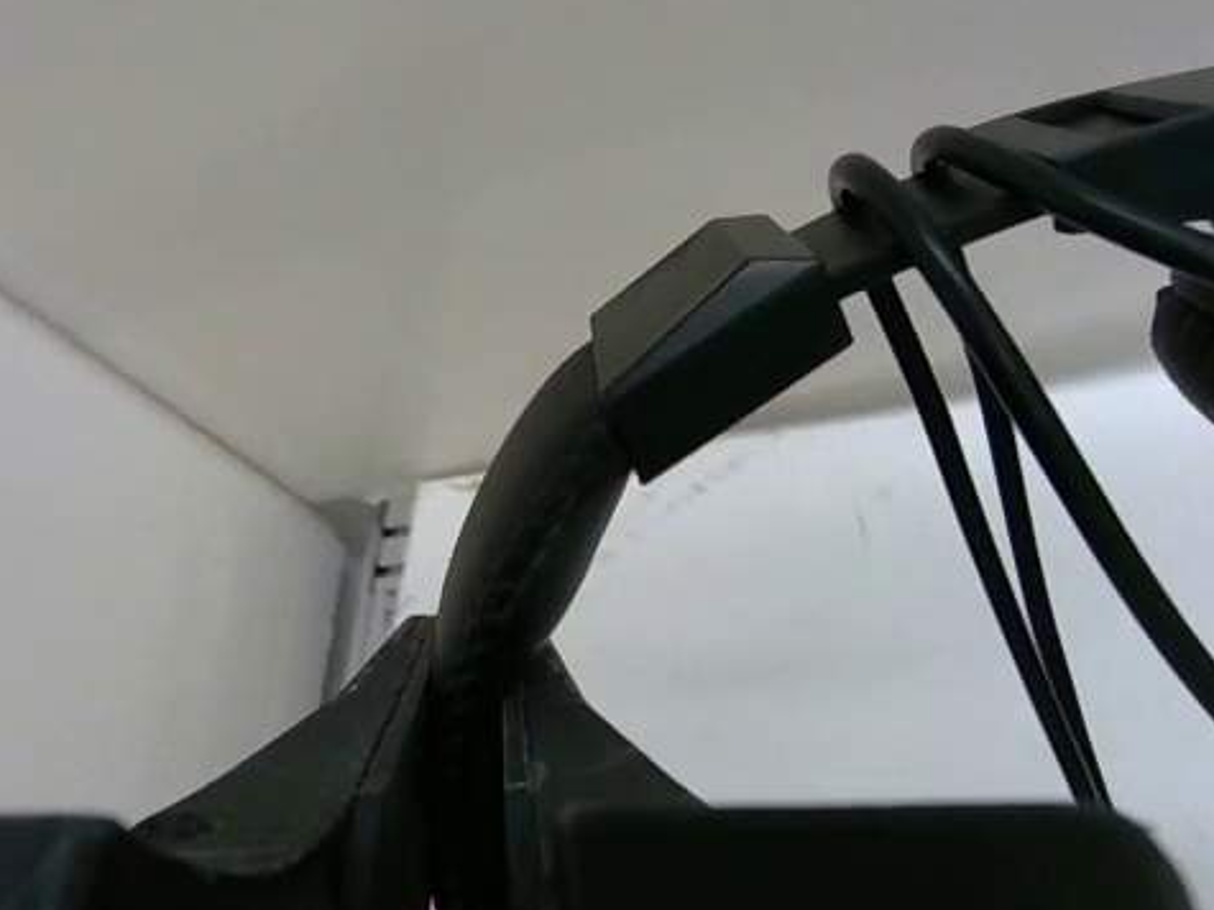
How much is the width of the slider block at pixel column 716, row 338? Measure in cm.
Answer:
2.7 cm.
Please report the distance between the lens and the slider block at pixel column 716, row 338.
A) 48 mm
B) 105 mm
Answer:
B
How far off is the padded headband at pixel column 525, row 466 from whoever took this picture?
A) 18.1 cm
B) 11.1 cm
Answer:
B
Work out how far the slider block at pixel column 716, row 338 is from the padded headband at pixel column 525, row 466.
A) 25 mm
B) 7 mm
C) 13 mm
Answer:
A
